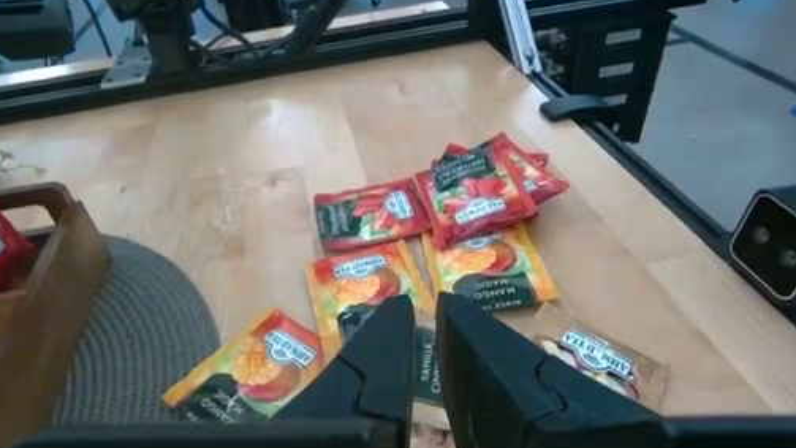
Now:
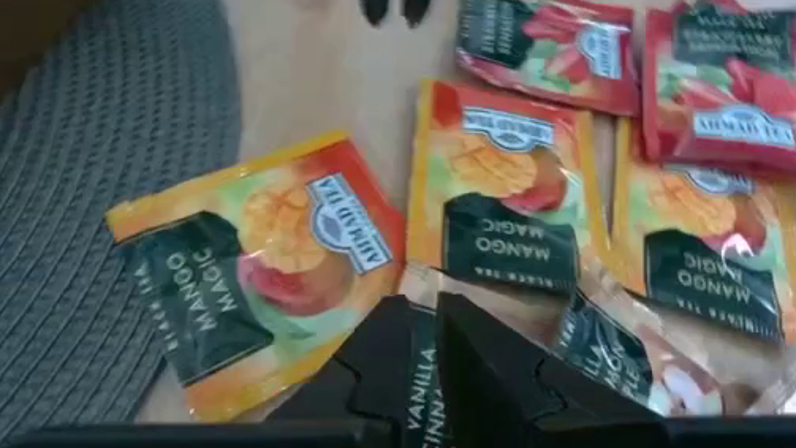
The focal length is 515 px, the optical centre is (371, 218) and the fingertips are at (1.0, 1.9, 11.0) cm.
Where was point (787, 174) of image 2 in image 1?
[513, 221]
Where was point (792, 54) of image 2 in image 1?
[491, 163]
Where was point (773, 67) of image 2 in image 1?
[484, 174]
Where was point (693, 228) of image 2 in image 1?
[475, 269]
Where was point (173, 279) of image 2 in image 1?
[207, 410]
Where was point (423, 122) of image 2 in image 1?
[312, 284]
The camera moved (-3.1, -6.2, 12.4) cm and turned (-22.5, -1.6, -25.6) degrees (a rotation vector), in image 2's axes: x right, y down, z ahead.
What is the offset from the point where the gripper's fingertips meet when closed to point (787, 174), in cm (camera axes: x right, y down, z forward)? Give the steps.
In image 1: (513, 221)
Lens distortion: small
Without the rotation = (513, 221) rotated by (22.5, 1.6, 25.6) degrees = (566, 86)
Parallax in x = 566 - 787 = -221 px
Pixels from centre = 566 - 371 = 195 px
Depth = (focal length * move right - pixels from centre * move ahead) / parallax = (515 * (-3.1) - 195 * 12.4) / (-221) = (-1596.5 - 2418) / (-221) = -4014.5 / (-221) = 18.2 cm
Right of the camera ~ 14.9 cm
Down from the camera ~ -1.6 cm
Offset = (right, down, depth) - fingertips = (14.9, -1.6, 18.2) - (1.0, 1.9, 11.0) = (13.9, -3.5, 7.2) cm
Between the fingers? no
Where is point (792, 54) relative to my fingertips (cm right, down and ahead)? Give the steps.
In image 1: (491, 163)
Lens distortion: small
Without the rotation = (491, 163) rotated by (22.5, 1.6, 25.6) degrees = (581, 16)
Parallax in x = 581 - 792 = -211 px
Pixels from centre = 581 - 371 = 210 px
Depth = (focal length * move right - pixels from centre * move ahead) / parallax = (515 * (-3.1) - 210 * 12.4) / (-211) = (-1596.5 - 2604) / (-211) = -4200.5 / (-211) = 19.9 cm
Right of the camera ~ 16.5 cm
Down from the camera ~ -6.4 cm
Offset = (right, down, depth) - fingertips = (16.5, -6.4, 19.9) - (1.0, 1.9, 11.0) = (15.5, -8.3, 8.9) cm
Between the fingers? no
